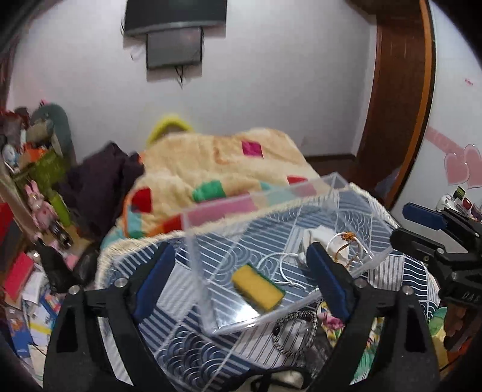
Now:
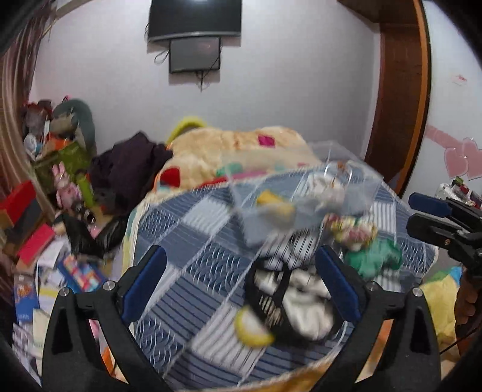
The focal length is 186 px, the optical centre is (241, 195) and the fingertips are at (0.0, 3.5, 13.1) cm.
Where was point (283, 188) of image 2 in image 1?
[269, 243]
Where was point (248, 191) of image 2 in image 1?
[225, 248]
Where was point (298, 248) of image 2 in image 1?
[282, 340]
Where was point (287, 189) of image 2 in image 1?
[274, 245]
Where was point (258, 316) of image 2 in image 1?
out of view
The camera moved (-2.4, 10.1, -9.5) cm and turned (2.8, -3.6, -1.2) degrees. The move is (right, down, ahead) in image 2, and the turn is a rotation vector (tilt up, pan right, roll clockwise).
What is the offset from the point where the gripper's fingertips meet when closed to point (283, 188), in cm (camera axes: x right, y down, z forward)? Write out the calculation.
Same point in image 1: (269, 243)
Lens distortion: small
Corrected for the turn = (269, 243) rotated by (-2.8, 3.6, 1.2) degrees = (280, 254)
Shift in y = 254 − 188 = 66 px
Pixels from centre = 254 − 195 = 59 px
Depth = (focal length × move down − pixels from centre × move ahead) ÷ shift = (186 × 10.1 − 59 × (-9.5)) ÷ 66 = (1878.6 − (-560.5)) ÷ 66 = 2439.1 ÷ 66 = 37.0 cm
Right of the camera = (x − centre x) × depth ÷ focal length = (283 − 241) × 37.0 ÷ 186 = 8.4 cm
Down from the camera = (y − centre y) × depth ÷ focal length = (188 − 195) × 37.0 ÷ 186 = -1.4 cm
Offset = (right, down, depth) − fingertips = (8.4, -1.4, 37.0) − (0.0, 3.5, 13.1) = (8.4, -4.9, 23.9) cm
Would the fingertips close on that exact spot? no
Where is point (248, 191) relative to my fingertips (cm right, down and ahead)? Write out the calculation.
Same point in image 1: (225, 248)
Lens distortion: small
Corrected for the turn = (225, 248) rotated by (-2.8, 3.6, 1.2) degrees = (235, 258)
Shift in y = 258 − 191 = 67 px
Pixels from centre = 258 − 195 = 63 px
Depth = (focal length × move down − pixels from centre × move ahead) ÷ shift = (186 × 10.1 − 63 × (-9.5)) ÷ 67 = (1878.6 − (-598.5)) ÷ 67 = 2477.1 ÷ 67 = 37.0 cm
Right of the camera = (x − centre x) × depth ÷ focal length = (248 − 241) × 37.0 ÷ 186 = 1.4 cm
Down from the camera = (y − centre y) × depth ÷ focal length = (191 − 195) × 37.0 ÷ 186 = -0.8 cm
Offset = (right, down, depth) − fingertips = (1.4, -0.8, 37.0) − (0.0, 3.5, 13.1) = (1.4, -4.3, 23.9) cm
Would the fingertips close on that exact spot? no
